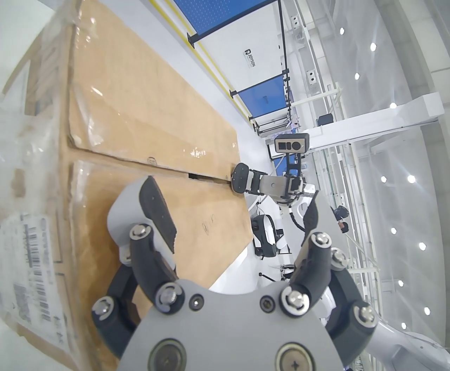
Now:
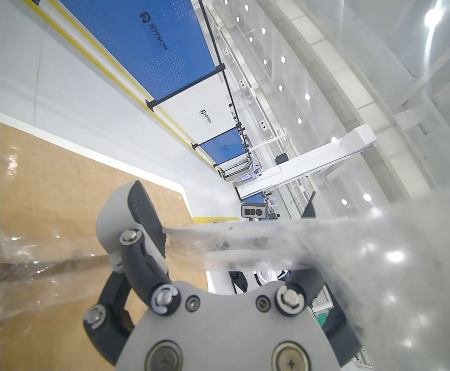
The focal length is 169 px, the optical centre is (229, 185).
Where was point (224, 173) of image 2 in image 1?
[259, 127]
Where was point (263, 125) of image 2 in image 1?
[311, 77]
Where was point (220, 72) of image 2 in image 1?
[275, 2]
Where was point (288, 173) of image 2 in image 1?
[329, 137]
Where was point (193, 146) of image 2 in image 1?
[231, 93]
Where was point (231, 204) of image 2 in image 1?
[261, 162]
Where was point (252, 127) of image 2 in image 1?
[298, 78]
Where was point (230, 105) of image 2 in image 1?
[280, 47]
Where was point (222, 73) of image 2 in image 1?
[277, 4]
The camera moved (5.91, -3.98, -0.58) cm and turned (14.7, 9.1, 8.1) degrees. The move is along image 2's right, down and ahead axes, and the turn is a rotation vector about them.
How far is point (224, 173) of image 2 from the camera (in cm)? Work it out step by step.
Match in image 1: (259, 127)
Lens distortion: small
Corrected for the turn = (259, 127) rotated by (-14.7, -9.1, -8.1) degrees = (226, 171)
Disparity in x = 226 − 224 = 2 px, too small to triangulate
Depth ≈ 585.9 cm
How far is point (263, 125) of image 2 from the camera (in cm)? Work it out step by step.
Match in image 1: (311, 77)
Lens distortion: too large to triangulate
Depth ≈ 880.6 cm
